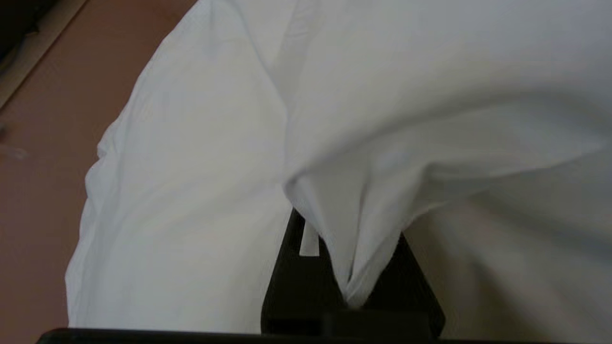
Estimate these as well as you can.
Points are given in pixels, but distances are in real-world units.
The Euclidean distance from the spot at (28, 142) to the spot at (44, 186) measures 7.8in.
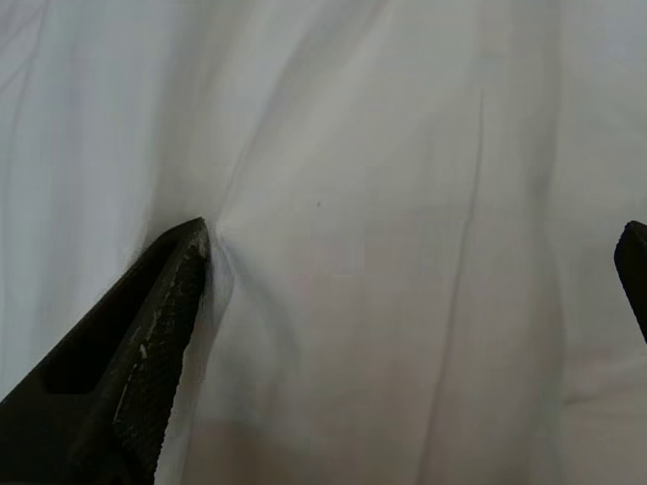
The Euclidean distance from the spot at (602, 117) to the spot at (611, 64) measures 0.6in.
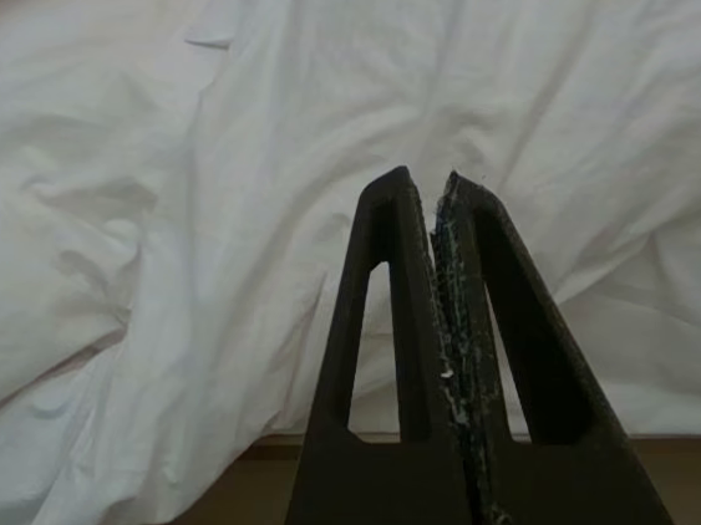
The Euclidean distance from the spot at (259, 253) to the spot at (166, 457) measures 4.7in.
